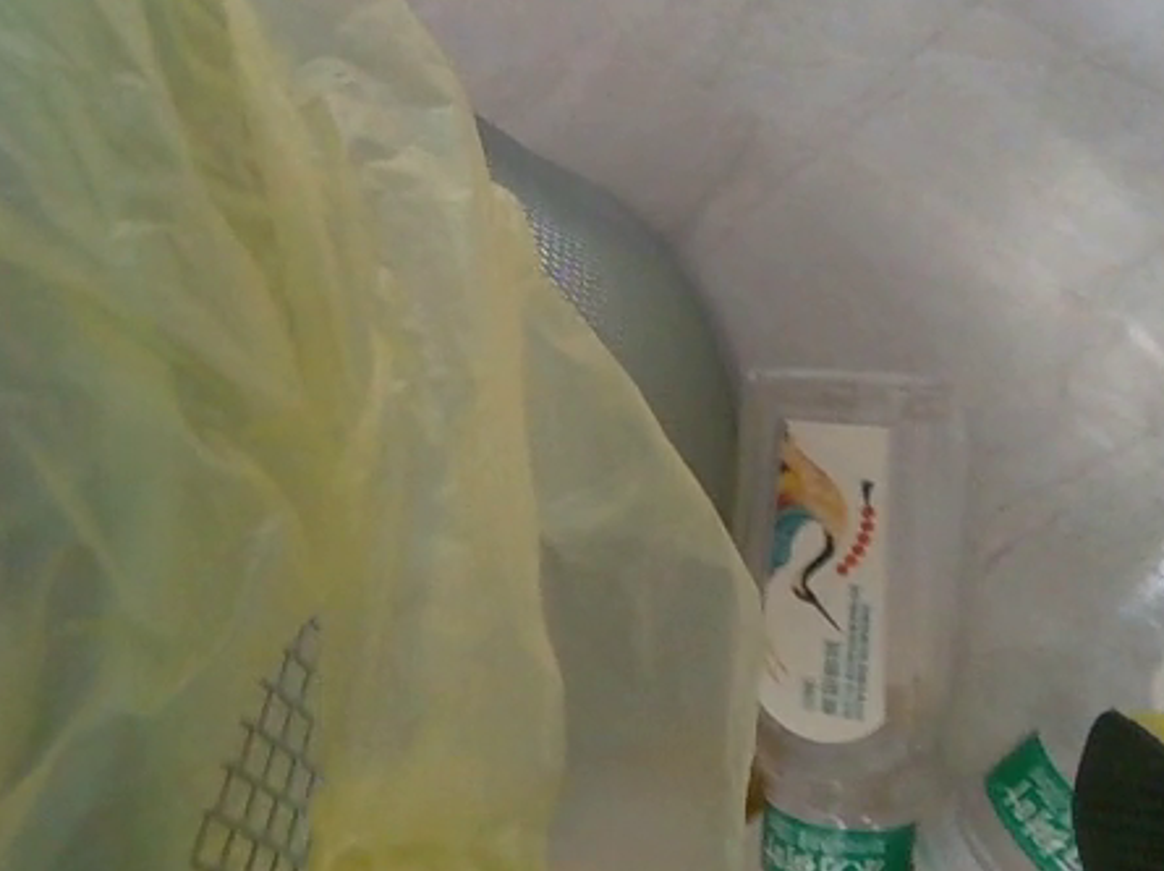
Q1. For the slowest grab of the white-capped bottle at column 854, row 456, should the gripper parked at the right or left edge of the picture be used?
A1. left

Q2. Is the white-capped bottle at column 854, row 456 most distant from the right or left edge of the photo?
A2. left

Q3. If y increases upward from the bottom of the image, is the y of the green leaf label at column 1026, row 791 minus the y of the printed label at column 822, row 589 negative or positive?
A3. negative

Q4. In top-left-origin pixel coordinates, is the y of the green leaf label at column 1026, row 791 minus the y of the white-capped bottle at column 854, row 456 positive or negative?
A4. positive

